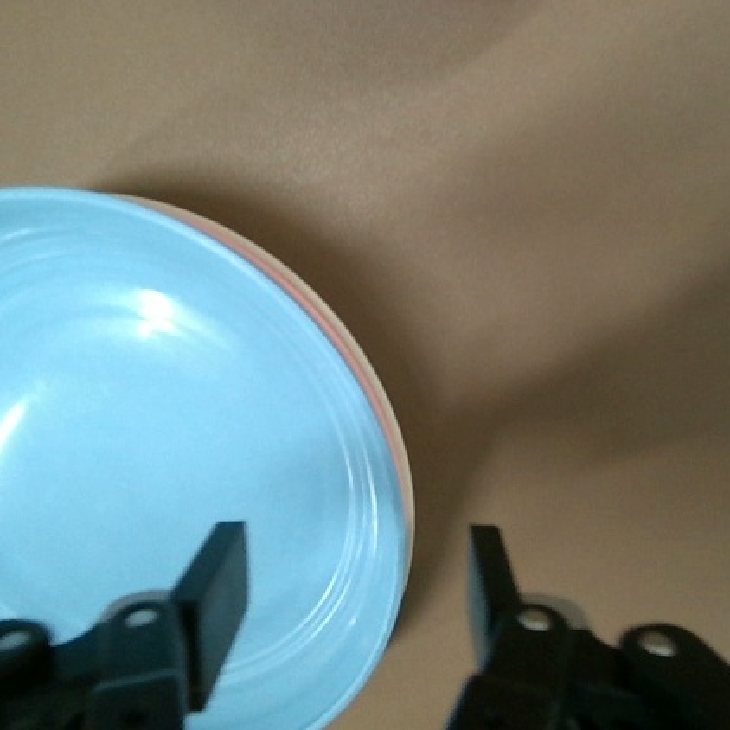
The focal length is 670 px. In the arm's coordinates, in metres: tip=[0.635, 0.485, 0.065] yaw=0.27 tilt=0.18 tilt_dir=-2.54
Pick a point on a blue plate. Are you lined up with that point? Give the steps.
Blue plate: pixel (83, 384)
Where the gripper would land: (389, 496)
Offset right in the image ≈ -0.110 m
Offset up in the image ≈ 0.027 m
Image right, in the arm's axes = (cos(yaw), sin(yaw)) = (cos(0.27), sin(0.27)) = (0.964, 0.267)
Image up, in the arm's axes = (-sin(yaw), cos(yaw)) = (-0.267, 0.964)
Move = offset right × image right + offset up × image up = -0.110 × (0.964, 0.267) + 0.027 × (-0.267, 0.964) = (-0.113, -0.003) m
New position = tip + move = (0.635, 0.485) + (-0.113, -0.003) = (0.522, 0.482) m
Length of the move = √((-0.113)² + (-0.003)²) = 0.113 m
Lined up (within 0.02 m)? 0.113 ≥ 0.02, so no
